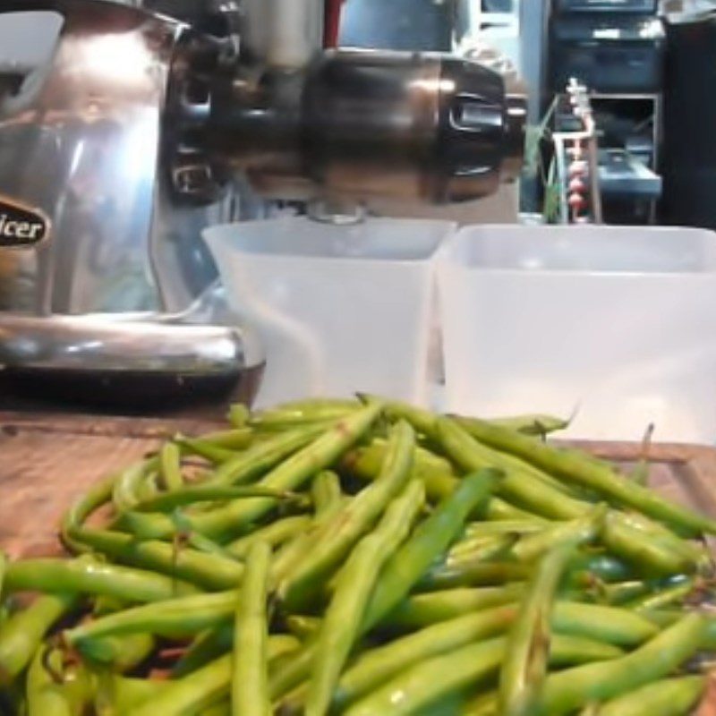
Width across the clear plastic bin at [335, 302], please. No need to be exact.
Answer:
134mm, roughly.
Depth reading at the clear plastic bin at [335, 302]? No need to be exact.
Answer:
Maybe 1113mm.
